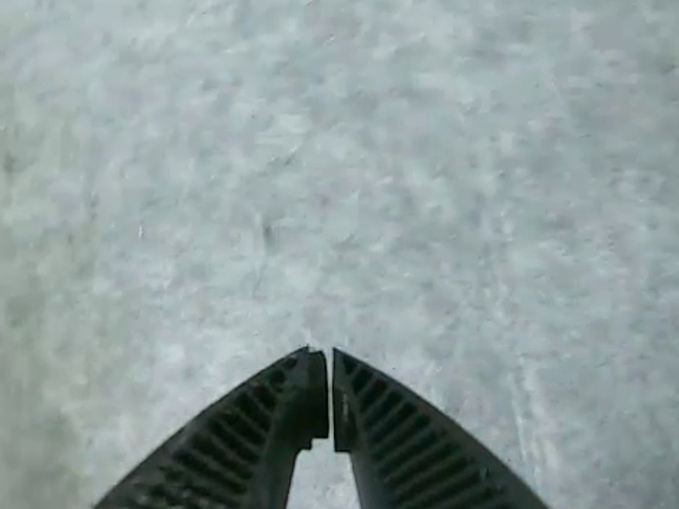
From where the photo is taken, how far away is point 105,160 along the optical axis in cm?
30.0

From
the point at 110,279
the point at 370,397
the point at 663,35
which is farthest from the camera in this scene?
the point at 110,279

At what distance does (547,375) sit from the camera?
274 millimetres

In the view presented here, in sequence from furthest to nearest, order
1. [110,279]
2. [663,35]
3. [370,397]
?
[110,279] → [663,35] → [370,397]

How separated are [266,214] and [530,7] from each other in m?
0.138

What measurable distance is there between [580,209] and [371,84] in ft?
0.331

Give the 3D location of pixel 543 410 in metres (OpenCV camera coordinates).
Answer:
(0.087, 0.067, 0.275)

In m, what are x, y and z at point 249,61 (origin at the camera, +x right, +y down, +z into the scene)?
(-0.039, -0.083, 0.285)

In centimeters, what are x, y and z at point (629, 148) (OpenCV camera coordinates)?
(11.6, -4.2, 26.0)

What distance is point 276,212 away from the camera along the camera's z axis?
0.942ft

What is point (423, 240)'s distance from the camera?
0.277 meters

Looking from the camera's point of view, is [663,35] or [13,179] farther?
[13,179]

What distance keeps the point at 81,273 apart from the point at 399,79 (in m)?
0.169

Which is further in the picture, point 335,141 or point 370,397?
point 335,141

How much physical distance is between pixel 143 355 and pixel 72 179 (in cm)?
8.7

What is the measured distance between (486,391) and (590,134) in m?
0.115

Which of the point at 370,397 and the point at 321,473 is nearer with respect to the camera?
the point at 370,397

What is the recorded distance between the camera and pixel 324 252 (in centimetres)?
28.5

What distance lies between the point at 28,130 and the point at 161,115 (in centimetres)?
6.5

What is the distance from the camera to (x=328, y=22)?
27.7 centimetres

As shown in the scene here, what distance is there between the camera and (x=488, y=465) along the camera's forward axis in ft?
0.317

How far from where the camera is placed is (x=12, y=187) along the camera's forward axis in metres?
0.310

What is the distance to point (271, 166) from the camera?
0.938 ft
